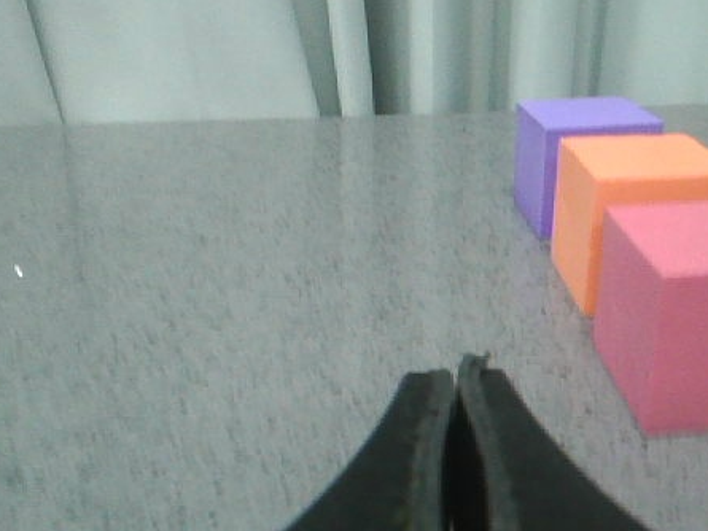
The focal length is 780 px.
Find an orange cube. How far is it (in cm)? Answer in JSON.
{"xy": [603, 172], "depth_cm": 30.7}
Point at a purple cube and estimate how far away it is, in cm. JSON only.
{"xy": [548, 121], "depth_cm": 38.8}
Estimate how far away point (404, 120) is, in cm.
62.2
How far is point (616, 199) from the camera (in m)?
0.303
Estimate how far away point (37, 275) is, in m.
0.360
